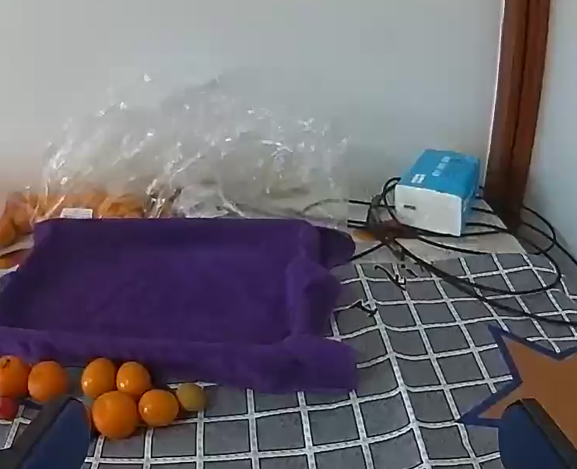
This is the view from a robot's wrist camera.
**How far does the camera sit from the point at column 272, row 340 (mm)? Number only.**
441

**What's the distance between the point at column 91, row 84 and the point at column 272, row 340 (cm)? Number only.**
44.9

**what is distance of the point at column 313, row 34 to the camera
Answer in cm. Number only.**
62.5

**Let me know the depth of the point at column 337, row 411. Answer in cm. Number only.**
37.3

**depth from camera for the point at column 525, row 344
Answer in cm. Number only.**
41.8

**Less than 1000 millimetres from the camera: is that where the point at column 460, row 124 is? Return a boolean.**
true

